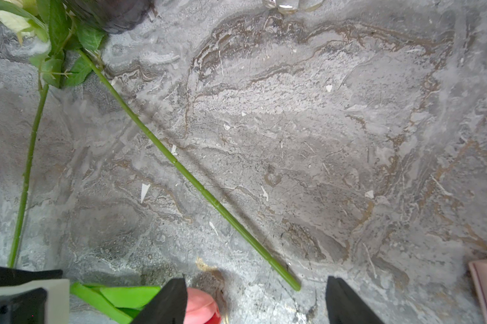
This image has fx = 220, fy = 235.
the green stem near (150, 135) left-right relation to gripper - left
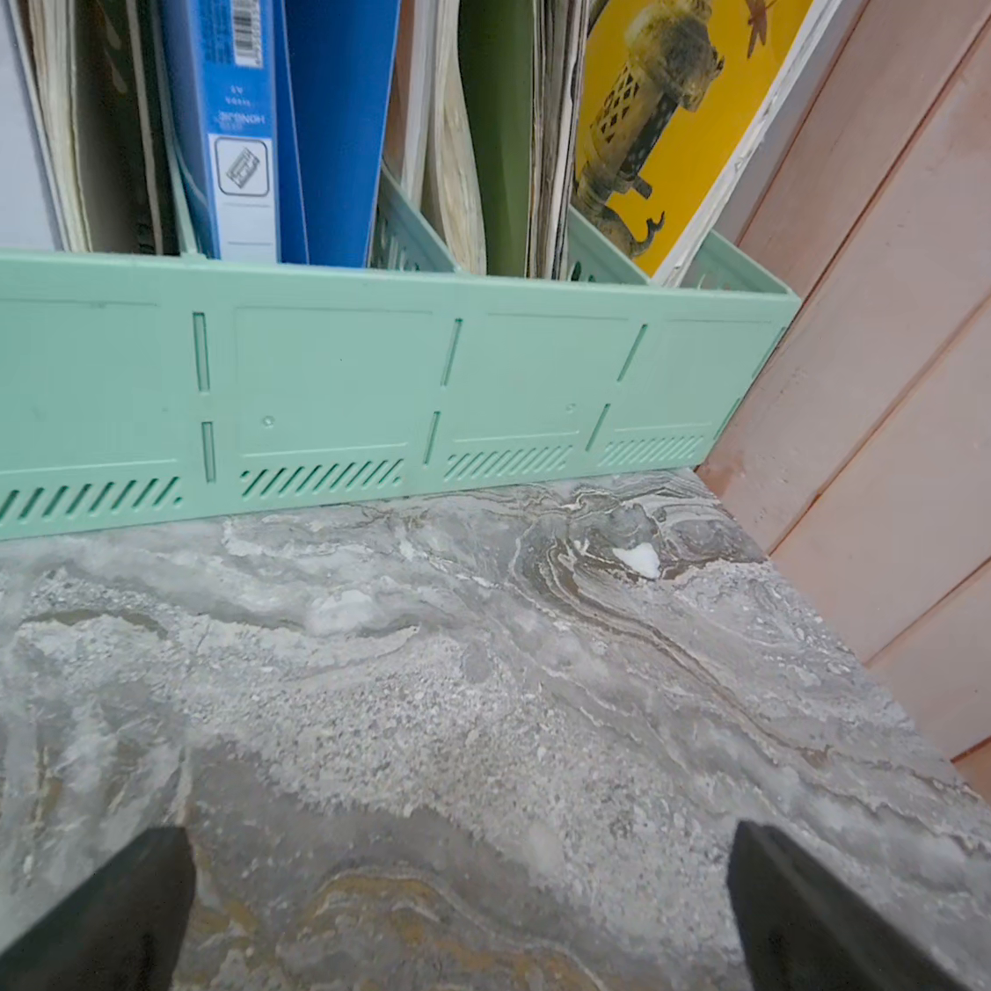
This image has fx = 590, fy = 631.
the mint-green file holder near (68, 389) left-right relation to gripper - left
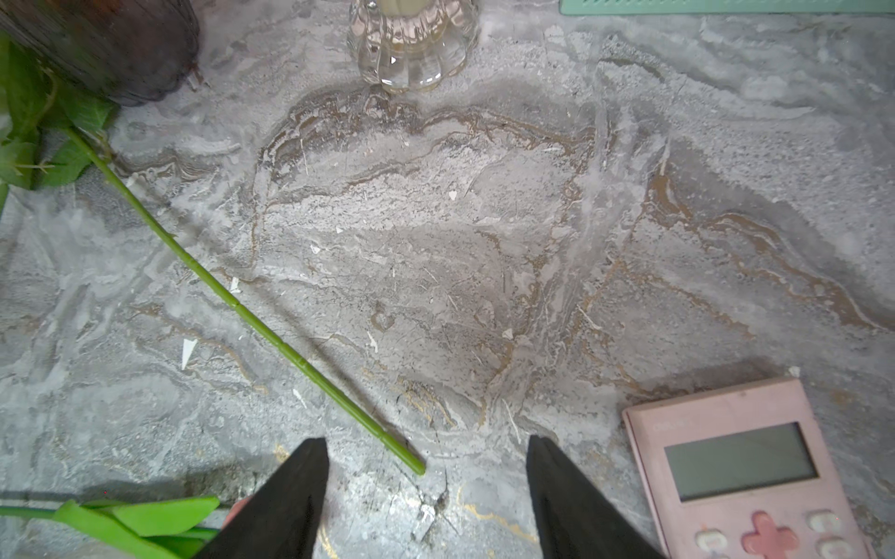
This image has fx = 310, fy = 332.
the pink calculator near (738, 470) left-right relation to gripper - right
